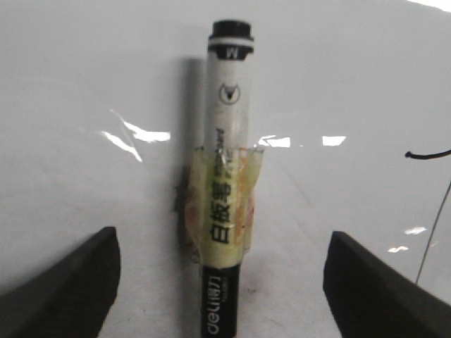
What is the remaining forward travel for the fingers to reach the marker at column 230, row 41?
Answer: 0.016 metres
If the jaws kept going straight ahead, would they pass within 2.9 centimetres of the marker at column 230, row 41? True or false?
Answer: false
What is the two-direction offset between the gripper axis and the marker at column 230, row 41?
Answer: right by 0.002 metres, then up by 0.067 metres
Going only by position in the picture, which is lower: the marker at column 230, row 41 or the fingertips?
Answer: the fingertips
